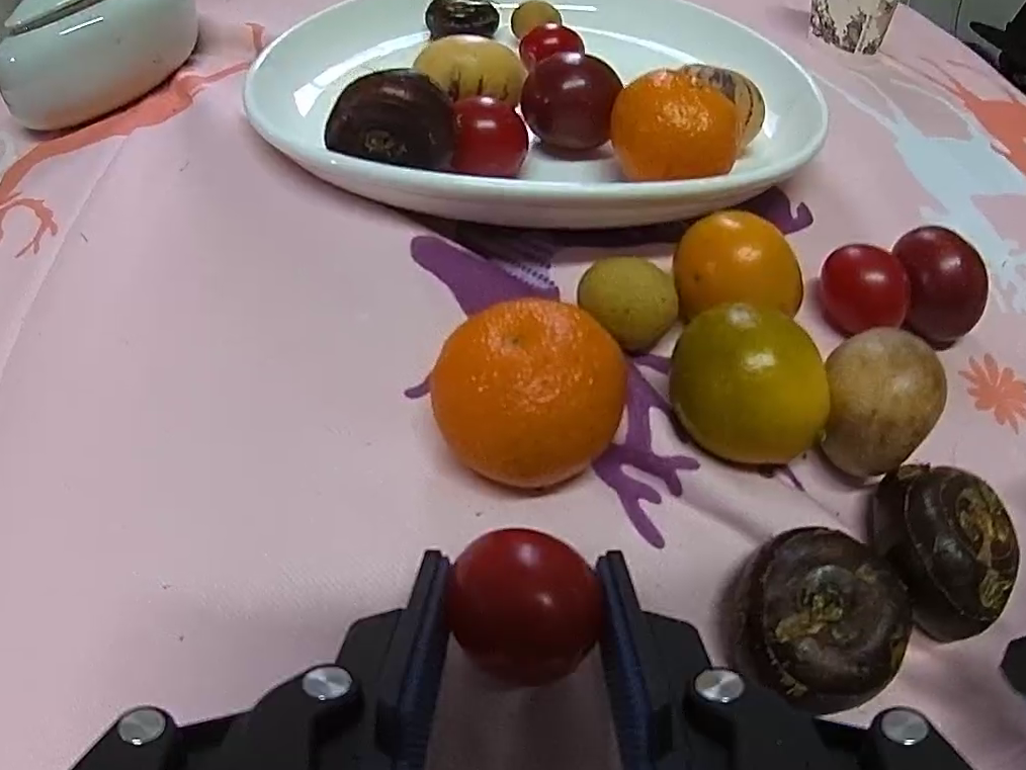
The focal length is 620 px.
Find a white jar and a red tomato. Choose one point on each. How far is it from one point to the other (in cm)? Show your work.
White jar: at (106, 28), depth: about 23.7 cm
Red tomato: at (522, 599), depth: about 10.4 cm
Gap across the image: about 33.2 cm
Depth gap = 23.7 - 10.4 = 13.3 cm
Total distance = sqrt(gap across the image^2 + depth gap^2) = sqrt(33.2^2 + 13.3^2) = 35.8 cm
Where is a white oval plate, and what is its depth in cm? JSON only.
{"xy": [634, 28], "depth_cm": 30.6}
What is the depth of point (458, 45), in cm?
21.3
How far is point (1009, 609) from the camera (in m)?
0.13
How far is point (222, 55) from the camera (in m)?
0.31
